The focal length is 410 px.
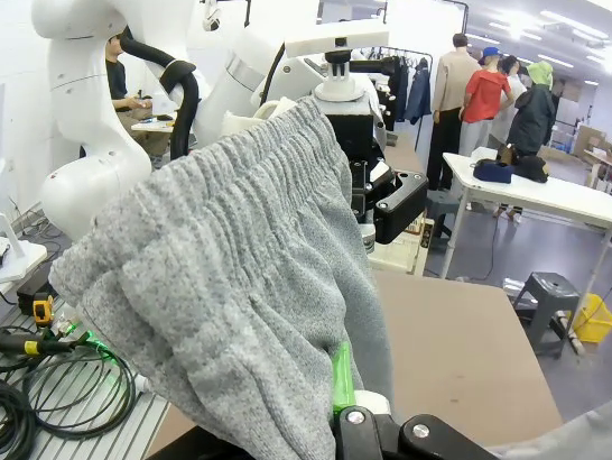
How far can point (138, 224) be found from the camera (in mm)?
76

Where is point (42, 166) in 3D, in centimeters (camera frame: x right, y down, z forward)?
(-207.0, -52.5, 268.6)

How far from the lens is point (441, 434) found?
85 millimetres

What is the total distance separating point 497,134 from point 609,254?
5.552 feet

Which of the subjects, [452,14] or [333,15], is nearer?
[452,14]

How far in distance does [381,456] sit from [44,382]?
795 millimetres

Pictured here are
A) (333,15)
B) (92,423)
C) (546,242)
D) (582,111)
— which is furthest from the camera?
(333,15)

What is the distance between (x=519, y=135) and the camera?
3400 mm

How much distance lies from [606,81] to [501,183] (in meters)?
5.373

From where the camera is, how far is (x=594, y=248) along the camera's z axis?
11.016 ft

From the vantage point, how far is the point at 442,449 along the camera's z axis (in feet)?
0.262

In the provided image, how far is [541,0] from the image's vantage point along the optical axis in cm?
348.4

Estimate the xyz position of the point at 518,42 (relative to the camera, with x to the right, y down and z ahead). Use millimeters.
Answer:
(3276, -3012, 5278)

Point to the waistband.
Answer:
(284, 144)

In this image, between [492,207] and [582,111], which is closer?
[492,207]

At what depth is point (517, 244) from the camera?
3.225 meters

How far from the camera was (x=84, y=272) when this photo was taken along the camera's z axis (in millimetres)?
74

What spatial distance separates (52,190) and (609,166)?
222.37 inches
